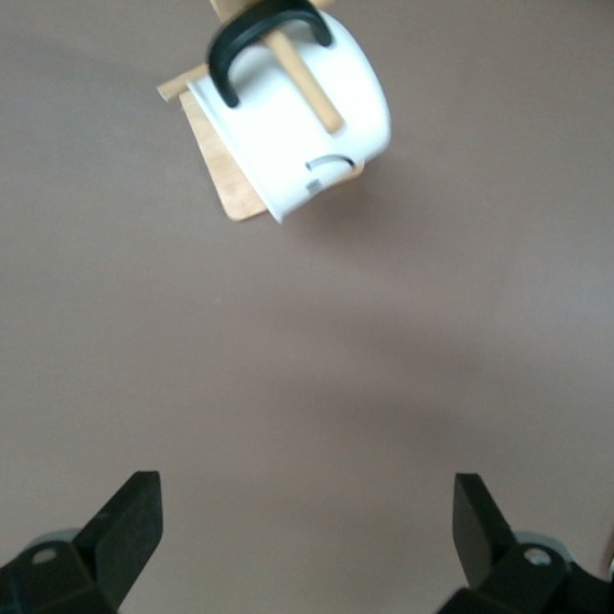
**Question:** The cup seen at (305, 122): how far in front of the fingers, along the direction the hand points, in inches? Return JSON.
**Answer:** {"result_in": 4.3}

